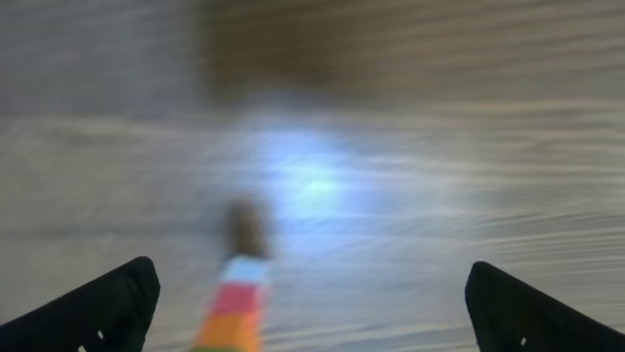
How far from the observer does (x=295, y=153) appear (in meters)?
0.200

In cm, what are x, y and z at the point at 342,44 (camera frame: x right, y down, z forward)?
(1.8, -7.6, 17.9)

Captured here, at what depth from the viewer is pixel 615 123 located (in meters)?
0.189

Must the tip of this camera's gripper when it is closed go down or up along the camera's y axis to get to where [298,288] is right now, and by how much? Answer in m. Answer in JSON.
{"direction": "down", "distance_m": 0.049}

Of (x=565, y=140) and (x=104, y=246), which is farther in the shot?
(x=104, y=246)

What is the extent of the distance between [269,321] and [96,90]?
197 millimetres

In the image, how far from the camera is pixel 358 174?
203 mm

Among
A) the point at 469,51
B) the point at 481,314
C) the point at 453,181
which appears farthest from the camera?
the point at 453,181

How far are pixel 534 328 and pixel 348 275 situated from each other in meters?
0.164

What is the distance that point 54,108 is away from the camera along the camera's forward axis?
0.642ft

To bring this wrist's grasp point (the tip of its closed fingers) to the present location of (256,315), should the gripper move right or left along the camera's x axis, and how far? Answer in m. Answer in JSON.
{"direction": "left", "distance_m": 0.032}

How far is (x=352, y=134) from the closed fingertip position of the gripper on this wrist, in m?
0.114

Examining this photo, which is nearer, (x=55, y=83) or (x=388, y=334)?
(x=55, y=83)

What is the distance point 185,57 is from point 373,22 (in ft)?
0.357

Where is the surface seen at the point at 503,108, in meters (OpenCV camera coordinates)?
(0.114, -0.042, 0.188)

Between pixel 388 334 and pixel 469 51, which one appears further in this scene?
pixel 388 334

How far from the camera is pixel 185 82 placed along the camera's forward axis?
0.189m

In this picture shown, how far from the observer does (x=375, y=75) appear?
0.184m

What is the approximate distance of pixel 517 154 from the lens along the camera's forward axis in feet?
0.643

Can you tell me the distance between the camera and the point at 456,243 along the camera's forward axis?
0.712 ft

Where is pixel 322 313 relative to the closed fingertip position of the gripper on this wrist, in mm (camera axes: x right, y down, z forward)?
(9, 70, 141)

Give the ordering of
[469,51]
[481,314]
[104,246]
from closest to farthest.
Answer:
[481,314]
[469,51]
[104,246]

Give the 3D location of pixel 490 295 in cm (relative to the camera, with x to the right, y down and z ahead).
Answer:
(4.8, 3.1, 8.6)

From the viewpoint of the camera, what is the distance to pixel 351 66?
0.600 ft

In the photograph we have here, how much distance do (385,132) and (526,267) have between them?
5.58 inches

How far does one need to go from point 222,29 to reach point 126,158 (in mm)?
102
